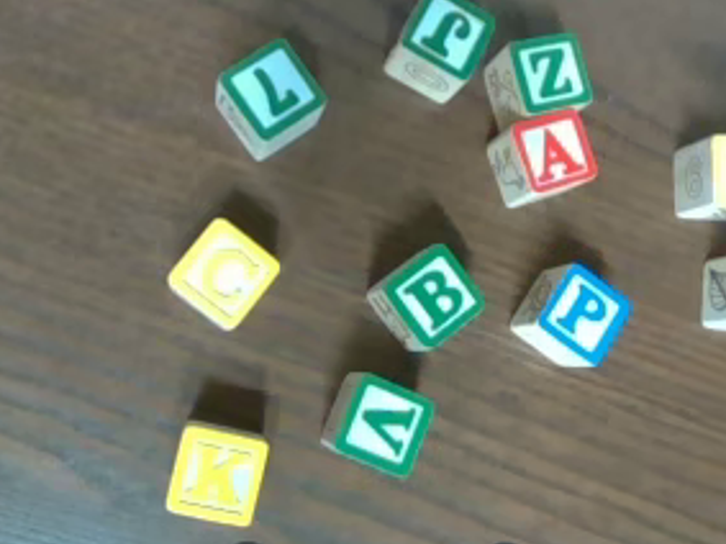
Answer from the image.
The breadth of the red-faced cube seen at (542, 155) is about 0.038 meters.
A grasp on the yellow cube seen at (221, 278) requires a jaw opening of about 0.031 meters.
